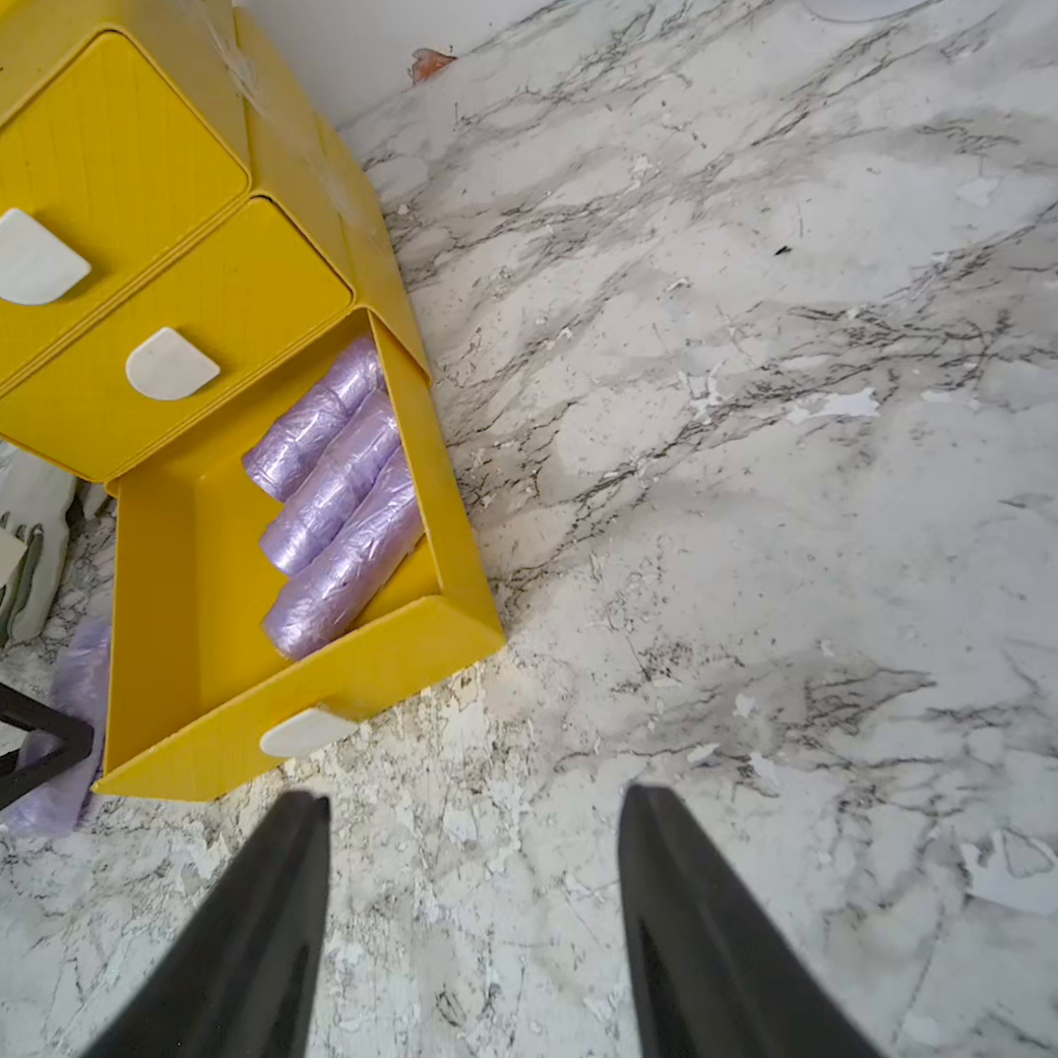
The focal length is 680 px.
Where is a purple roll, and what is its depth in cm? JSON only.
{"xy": [277, 463], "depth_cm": 38.3}
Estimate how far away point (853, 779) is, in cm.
22.5
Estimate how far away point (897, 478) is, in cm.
25.9
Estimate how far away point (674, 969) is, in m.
0.07
